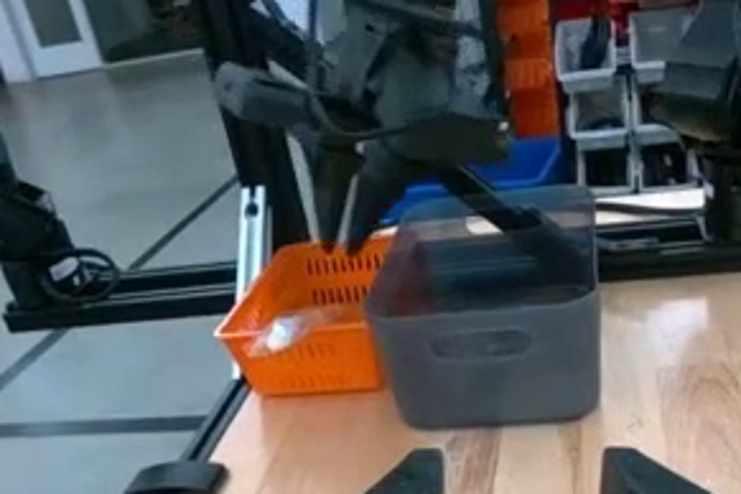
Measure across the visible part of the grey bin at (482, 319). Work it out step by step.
Physical size ~ 12.7 cm
Edge pixels: (368, 317), (596, 301)
Apparent size = sqrt((596 - 368)**2 + (317 - 301)**2) = 229 px
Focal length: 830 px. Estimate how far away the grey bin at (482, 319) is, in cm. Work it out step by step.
Depth = focal length * physical size / apparent size = 830 * 12.7 / 229 = 46.0 cm
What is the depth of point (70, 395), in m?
2.264
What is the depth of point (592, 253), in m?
0.573
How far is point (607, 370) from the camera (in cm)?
52.7
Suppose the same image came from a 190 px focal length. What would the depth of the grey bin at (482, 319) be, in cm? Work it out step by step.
Depth = focal length * physical size / apparent size = 190 * 12.7 / 229 = 10.5 cm
